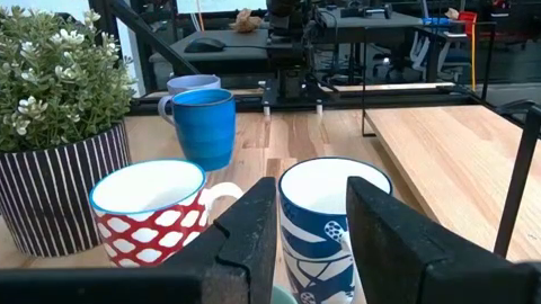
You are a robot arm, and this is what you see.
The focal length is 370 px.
1. Determine the axial distance between the fingertips and the mug seen at 132,218. Measure in centimetres. Leave out the unit.
10.8
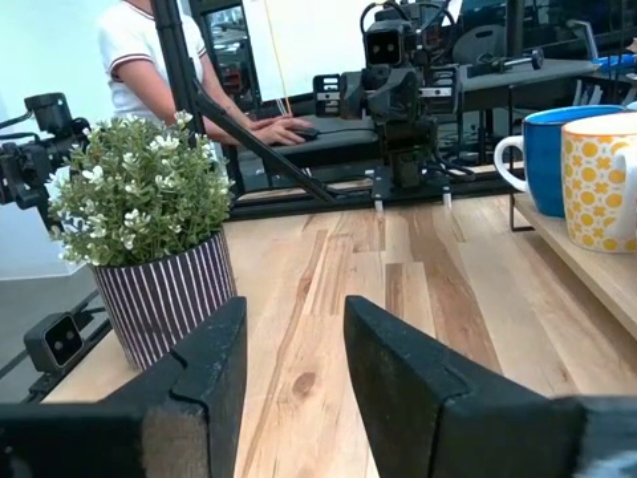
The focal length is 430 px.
2. Determine the axial distance between the fingertips and the cream mug seen at 605,140. Measure in centimetres. Leave out the unit.
24.5
